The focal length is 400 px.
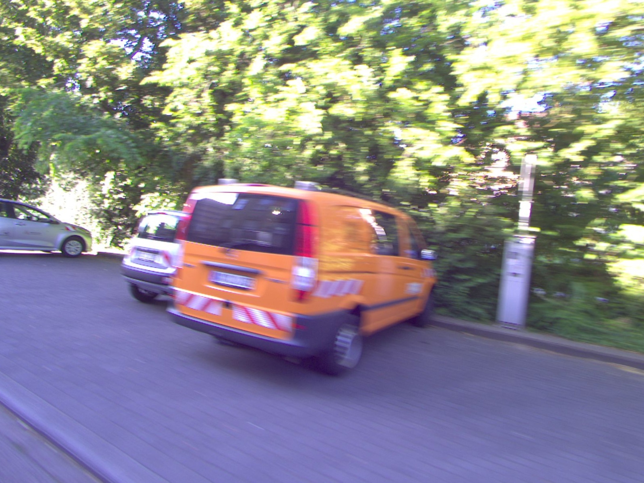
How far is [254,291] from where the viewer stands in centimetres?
381

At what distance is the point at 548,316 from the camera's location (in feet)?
23.8

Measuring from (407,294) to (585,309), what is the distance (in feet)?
12.4

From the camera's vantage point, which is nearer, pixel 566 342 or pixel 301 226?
pixel 301 226

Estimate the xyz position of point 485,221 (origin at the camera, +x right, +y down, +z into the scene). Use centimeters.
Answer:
(328, -38, 785)

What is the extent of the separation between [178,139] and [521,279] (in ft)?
29.1

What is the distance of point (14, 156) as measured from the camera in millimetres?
22417

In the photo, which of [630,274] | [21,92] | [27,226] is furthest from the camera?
[27,226]

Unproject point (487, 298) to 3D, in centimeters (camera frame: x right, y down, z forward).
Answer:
(348, 115, 819)

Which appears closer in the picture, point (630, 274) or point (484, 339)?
point (484, 339)

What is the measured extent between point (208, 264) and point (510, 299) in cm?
571

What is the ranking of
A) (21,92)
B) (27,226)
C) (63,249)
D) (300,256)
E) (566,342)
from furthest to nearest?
(63,249)
(27,226)
(21,92)
(566,342)
(300,256)

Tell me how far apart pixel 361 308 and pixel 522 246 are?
4.26m

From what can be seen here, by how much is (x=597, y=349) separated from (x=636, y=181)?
530cm

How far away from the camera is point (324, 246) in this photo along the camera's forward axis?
3690 mm

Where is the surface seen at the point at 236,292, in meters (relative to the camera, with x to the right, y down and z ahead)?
(-0.84, 0.48, 3.89)

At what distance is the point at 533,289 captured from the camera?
8670 millimetres

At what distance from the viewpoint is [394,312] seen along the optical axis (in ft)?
17.8

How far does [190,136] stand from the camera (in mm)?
10600

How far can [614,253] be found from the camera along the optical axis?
8.29m

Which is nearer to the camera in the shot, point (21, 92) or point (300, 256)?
point (300, 256)

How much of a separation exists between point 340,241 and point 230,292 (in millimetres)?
1182

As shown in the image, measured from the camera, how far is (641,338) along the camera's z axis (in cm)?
648
